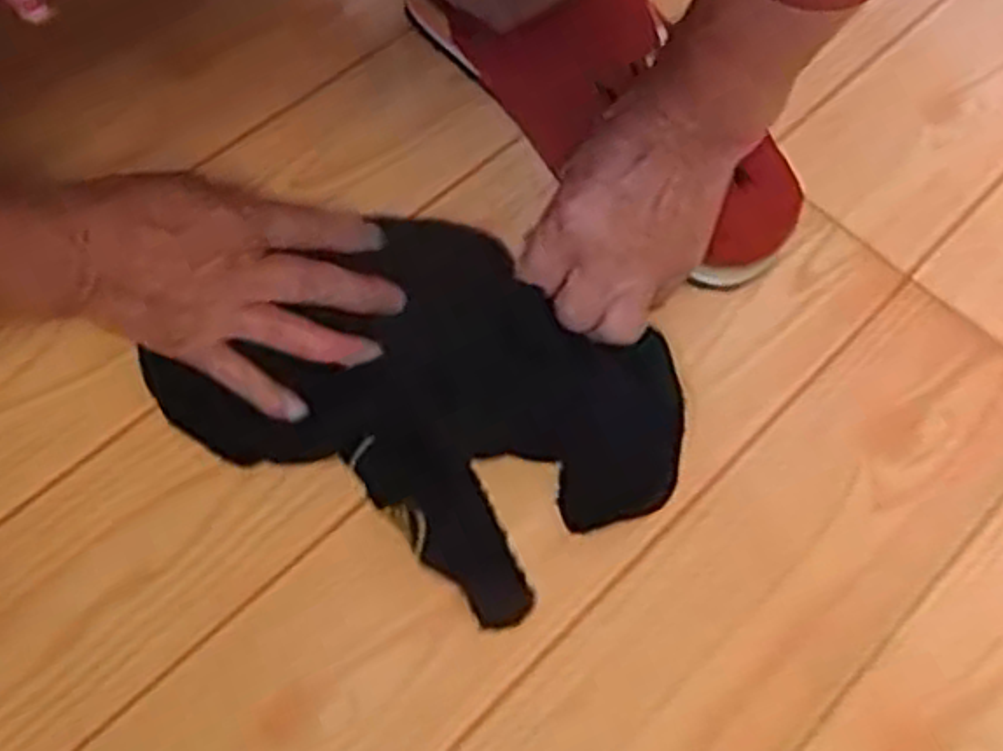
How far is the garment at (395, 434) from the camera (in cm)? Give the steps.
Endpoints: (141, 350), (535, 600)
True size ≈ 22.5 cm
Size in the image = sqrt((535 - 141)^2 + (600 - 350)^2) = 467 px
Focal length ≈ 1050 px
Depth = focal length * true size / size in the image = 1050 * 22.5 / 467 = 50.6 cm
